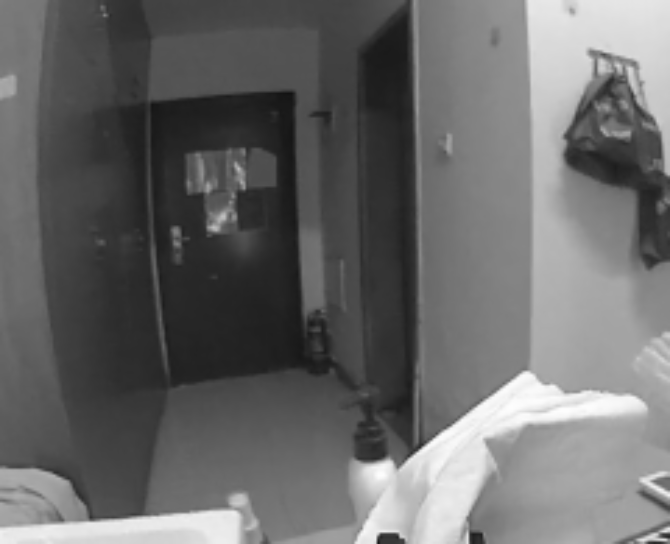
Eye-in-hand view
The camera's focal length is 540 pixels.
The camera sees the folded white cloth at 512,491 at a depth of 0.11 m.
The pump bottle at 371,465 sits 0.37 m from the camera.
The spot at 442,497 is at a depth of 0.10 m.
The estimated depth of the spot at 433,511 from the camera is 0.10 m.
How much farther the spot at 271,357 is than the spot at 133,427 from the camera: 1.79 m.
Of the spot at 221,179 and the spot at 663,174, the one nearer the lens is the spot at 663,174.
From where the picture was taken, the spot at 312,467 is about 2.31 m away.
